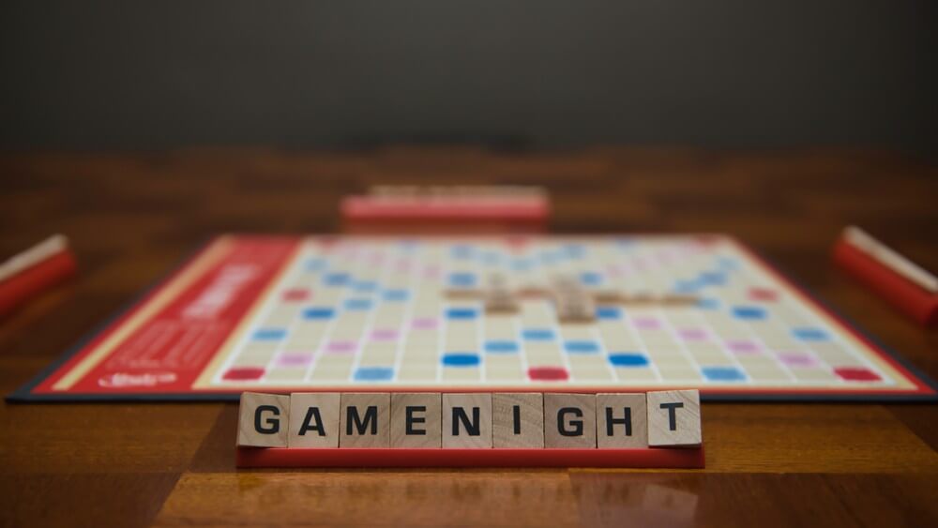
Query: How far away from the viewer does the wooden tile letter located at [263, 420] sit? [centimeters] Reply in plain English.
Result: 46.0 centimeters from the camera.
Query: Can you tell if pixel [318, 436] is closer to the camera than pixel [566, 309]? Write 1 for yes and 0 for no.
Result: 1
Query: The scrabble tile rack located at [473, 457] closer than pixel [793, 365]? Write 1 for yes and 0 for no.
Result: 1
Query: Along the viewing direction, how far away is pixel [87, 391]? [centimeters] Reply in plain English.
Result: It's 51.4 centimeters away.
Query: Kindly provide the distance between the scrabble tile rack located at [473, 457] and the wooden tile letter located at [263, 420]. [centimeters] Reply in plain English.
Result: roughly 7.9 centimeters
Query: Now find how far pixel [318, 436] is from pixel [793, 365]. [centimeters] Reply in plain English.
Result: Looks like 21.3 centimeters.
